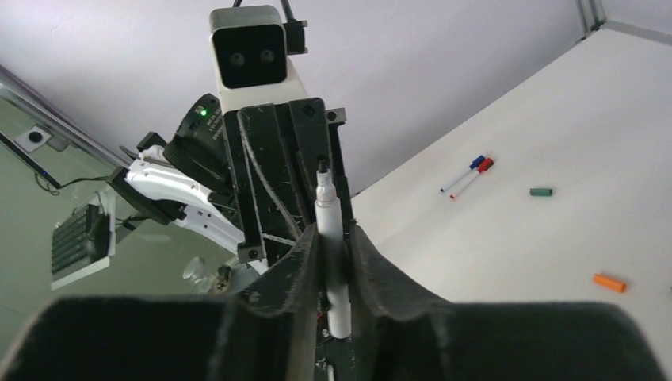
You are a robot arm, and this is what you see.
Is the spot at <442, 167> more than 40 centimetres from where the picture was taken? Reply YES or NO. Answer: YES
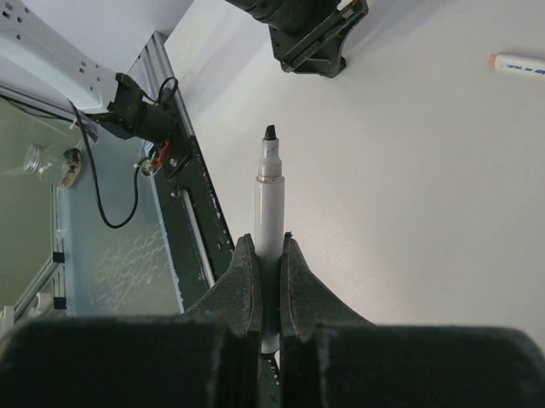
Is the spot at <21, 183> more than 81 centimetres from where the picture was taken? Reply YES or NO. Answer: YES
